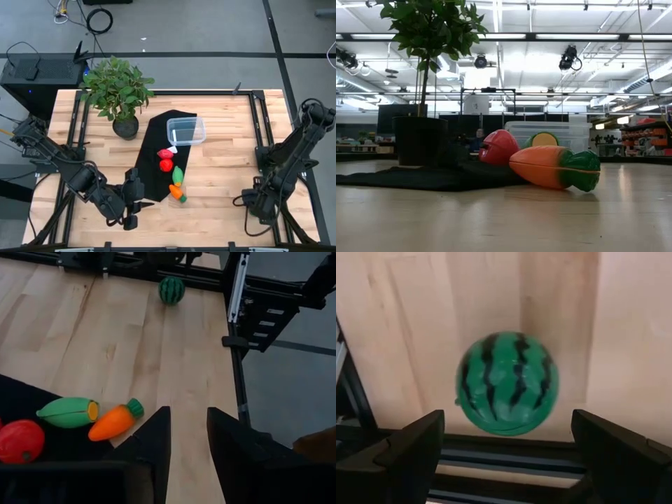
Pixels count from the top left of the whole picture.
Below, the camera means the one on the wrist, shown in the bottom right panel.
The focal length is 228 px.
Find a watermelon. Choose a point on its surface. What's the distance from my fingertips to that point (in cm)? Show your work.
Where the fingertips would meet: at (511, 418), depth ≈ 10.9 cm
Watermelon: at (506, 384), depth ≈ 10.6 cm
Forward = object depth - fingertip depth = 10.6 - 10.9 = -0.3 cm
Right of the fingertips ≈ -0.3 cm
Down from the fingertips ≈ -1.7 cm
Straight-line distance = √(forward² + right² + down²) = √((-0.3)² + (-0.3)² + (-1.7)²) = 1.8 cm
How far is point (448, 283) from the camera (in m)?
0.14
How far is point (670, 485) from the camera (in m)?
0.06
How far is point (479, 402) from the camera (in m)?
0.11
